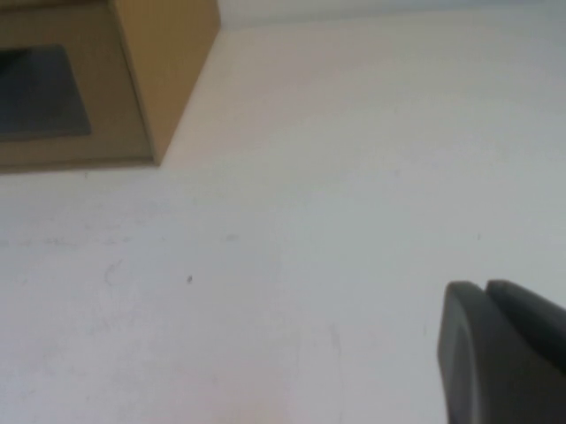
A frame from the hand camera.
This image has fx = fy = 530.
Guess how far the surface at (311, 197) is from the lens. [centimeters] Close to 40.4 cm.
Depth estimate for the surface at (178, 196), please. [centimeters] Its depth is about 42.8 cm.
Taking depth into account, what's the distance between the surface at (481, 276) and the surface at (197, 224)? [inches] Just about 7.8 in.
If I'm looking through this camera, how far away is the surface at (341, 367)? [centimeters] I'd say 28.1 cm.
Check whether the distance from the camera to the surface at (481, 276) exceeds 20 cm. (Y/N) Y.
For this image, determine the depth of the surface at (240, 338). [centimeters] 30.4 cm, roughly.
